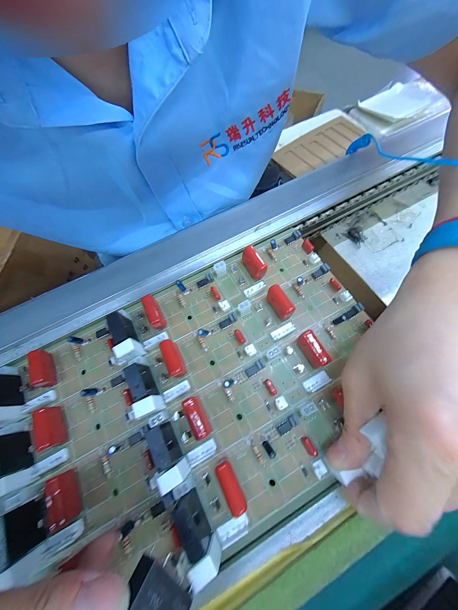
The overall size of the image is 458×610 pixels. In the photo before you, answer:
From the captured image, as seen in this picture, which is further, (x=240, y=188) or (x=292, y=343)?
(x=240, y=188)

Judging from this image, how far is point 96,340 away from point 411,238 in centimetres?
44.5

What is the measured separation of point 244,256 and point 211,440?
0.152m

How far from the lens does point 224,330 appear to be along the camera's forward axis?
0.619 feet

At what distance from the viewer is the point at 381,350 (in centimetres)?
11.3

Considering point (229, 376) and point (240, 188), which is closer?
point (229, 376)

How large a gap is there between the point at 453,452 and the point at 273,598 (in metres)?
0.123

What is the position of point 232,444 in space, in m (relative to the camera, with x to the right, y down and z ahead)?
(0.002, 0.100, 0.157)

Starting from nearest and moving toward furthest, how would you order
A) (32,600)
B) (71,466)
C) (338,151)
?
(32,600), (71,466), (338,151)

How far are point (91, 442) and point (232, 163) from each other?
10.26 inches

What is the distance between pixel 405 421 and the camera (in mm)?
89

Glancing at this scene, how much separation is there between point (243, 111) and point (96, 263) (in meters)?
0.948

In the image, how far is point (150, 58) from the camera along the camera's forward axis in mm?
134

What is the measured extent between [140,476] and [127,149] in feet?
0.782

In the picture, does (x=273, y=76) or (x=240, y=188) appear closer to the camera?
(x=273, y=76)

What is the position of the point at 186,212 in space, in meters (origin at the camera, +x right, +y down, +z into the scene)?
(-0.044, -0.096, 0.226)

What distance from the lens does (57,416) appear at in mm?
160

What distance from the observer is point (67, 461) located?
157 millimetres

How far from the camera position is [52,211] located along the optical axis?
18.1cm

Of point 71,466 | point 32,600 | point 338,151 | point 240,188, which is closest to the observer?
point 32,600

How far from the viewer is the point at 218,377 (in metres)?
0.174

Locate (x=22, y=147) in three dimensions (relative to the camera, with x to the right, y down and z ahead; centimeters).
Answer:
(-14.8, -11.3, 15.8)

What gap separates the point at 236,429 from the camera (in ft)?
0.525
